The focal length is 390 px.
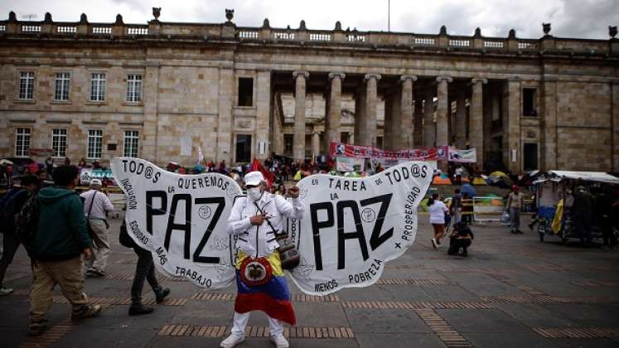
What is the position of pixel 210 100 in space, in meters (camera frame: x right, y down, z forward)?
(-7.78, -5.79, 30.62)

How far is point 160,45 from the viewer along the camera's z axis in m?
30.3

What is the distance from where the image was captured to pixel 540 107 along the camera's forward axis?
33031 millimetres

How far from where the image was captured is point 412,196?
205 inches

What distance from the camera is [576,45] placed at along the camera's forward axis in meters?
33.4

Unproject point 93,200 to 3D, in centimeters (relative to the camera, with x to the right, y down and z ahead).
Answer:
(-414, 52, 743)

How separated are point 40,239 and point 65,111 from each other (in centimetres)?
3111

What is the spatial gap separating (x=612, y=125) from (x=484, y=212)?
22.9m

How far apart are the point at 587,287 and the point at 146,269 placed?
308 inches

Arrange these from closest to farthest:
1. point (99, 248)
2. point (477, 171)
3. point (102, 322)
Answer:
point (102, 322), point (99, 248), point (477, 171)

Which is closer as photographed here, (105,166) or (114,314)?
(114,314)

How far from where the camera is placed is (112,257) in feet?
31.4

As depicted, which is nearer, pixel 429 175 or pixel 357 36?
pixel 429 175

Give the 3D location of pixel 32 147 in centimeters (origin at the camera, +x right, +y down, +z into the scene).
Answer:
(-2160, -204, 3028)

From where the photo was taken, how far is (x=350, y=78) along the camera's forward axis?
112ft

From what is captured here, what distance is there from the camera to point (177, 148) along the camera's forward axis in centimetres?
3030

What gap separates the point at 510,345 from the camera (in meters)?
4.48

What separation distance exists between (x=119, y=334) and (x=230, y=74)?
28.1 meters

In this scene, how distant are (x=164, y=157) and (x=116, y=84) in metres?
7.13

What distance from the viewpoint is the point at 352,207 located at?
520 centimetres

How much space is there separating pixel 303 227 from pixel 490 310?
3.19m

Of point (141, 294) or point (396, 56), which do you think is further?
point (396, 56)

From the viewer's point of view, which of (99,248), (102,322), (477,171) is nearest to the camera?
(102,322)
